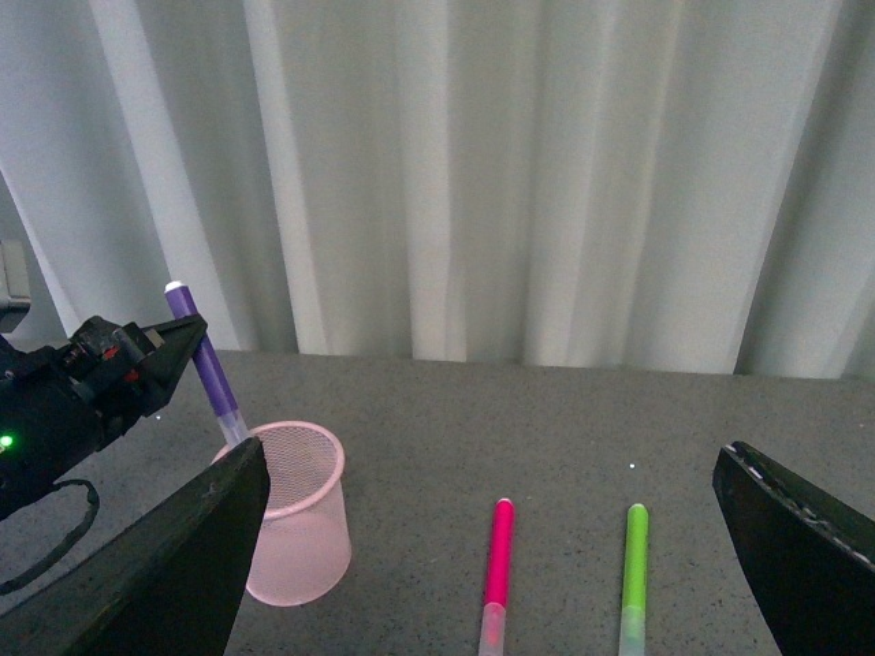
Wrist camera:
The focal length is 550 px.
Operator: As seen in the frame, on which horizontal side of the fingertips is the purple pen located at (178,294)?
Robot: Left
Operator: Is the cup or the green pen located at (636,520) located closer to the gripper's fingertips?
Robot: The cup
Operator: Holding the pink pen located at (502,520) in place, would the gripper need a rightward shift to come in line with it? Write 1 for yes and 0 for no.
Robot: 1
Operator: Say whether the cup appears up or down from the purple pen located at (178,294) in the image.
Robot: Down
